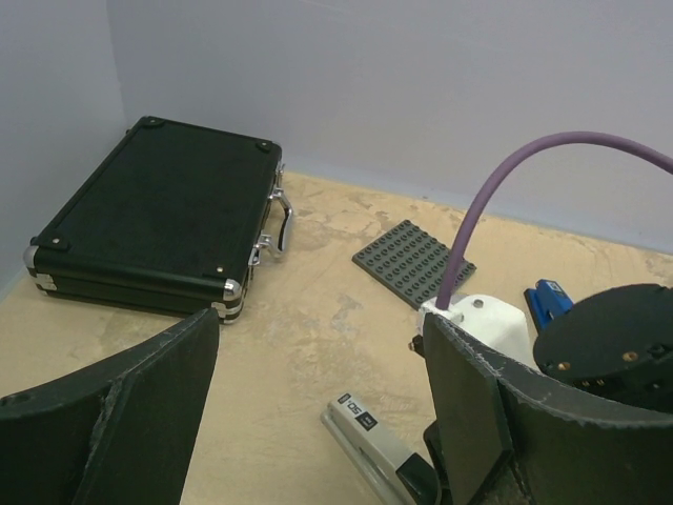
Operator: What is the remaining forward travel for the fingers to reach the black case at (158, 215)? [centimeters]
Robot: 25.2
Operator: Need the left-right offset of the grey studded plate at (415, 259) wrt the fingertips. [centimeters] Count right as positive.
Robot: 10.9
Operator: Does the black case at (158, 215) appear on the right-hand side relative to the gripper? Yes or no?
Robot: No.
